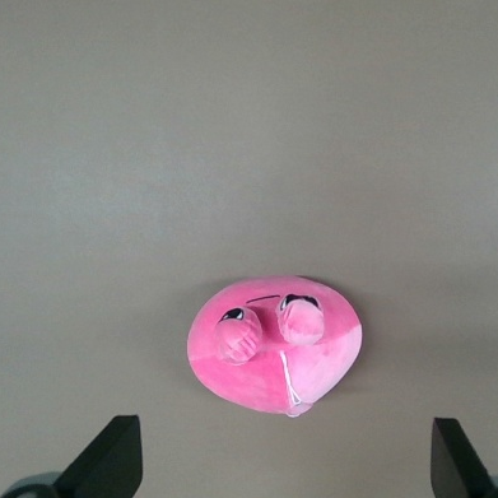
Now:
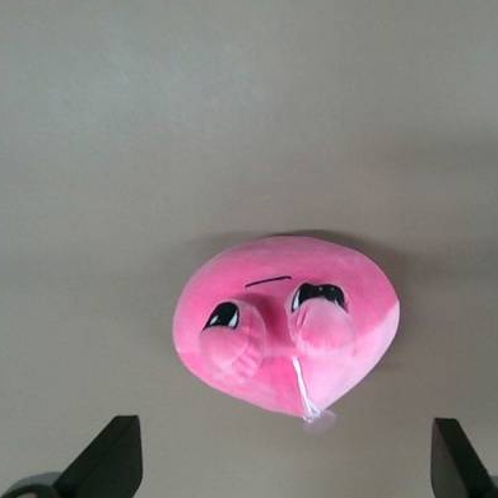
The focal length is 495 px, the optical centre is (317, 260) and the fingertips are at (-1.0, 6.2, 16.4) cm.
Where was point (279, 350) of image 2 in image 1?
[270, 346]
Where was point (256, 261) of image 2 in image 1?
[254, 286]
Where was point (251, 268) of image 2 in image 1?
[251, 290]
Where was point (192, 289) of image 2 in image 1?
[204, 311]
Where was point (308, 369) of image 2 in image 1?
[292, 361]
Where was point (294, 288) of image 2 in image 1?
[282, 298]
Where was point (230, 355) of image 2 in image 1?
[238, 335]
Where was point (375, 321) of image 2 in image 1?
[342, 331]
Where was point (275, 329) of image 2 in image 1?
[268, 329]
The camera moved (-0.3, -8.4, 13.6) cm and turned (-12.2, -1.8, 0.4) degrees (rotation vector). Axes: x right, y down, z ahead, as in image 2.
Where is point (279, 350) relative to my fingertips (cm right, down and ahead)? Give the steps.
Same point in image 1: (270, 346)
Lens distortion: small
With the camera's turn undone = (270, 346) rotated by (12.2, 1.8, -0.4) degrees = (286, 240)
Shift in y = 240 − 350 = -110 px
Pixels from centre = 240 − 260 = -20 px
Depth = (focal length × move down − pixels from centre × move ahead) ÷ shift = (495 × (-8.4) − (-20) × 13.6) ÷ (-110) = (-4158 − (-272)) ÷ (-110) = -3886 ÷ (-110) = 35.3 cm
Right of the camera = (x − centre x) × depth ÷ focal length = (279 − 317) × 35.3 ÷ 495 = -2.7 cm
Down from the camera = (y − centre y) × depth ÷ focal length = (350 − 260) × 35.3 ÷ 495 = 6.4 cm
Offset = (right, down, depth) − fingertips = (-2.7, 6.4, 35.3) − (-1.0, 6.2, 16.4) = (-1.7, 0.2, 18.9) cm
Between the fingers? no
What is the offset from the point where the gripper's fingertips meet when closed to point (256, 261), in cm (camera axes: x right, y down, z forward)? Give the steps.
Same point in image 1: (254, 286)
Lens distortion: small
With the camera's turn undone = (254, 286) rotated by (12.2, 1.8, -0.4) degrees = (269, 180)
Shift in y = 180 − 261 = -81 px
Pixels from centre = 180 − 260 = -80 px
Depth = (focal length × move down − pixels from centre × move ahead) ÷ shift = (495 × (-8.4) − (-80) × 13.6) ÷ (-81) = (-4158 − (-1088)) ÷ (-81) = -3070 ÷ (-81) = 37.9 cm
Right of the camera = (x − centre x) × depth ÷ focal length = (256 − 317) × 37.9 ÷ 495 = -4.7 cm
Down from the camera = (y − centre y) × depth ÷ focal length = (261 − 260) × 37.9 ÷ 495 = 0.1 cm
Offset = (right, down, depth) − fingertips = (-4.7, 0.1, 37.9) − (-1.0, 6.2, 16.4) = (-3.7, -6.1, 21.5) cm
Between the fingers? no
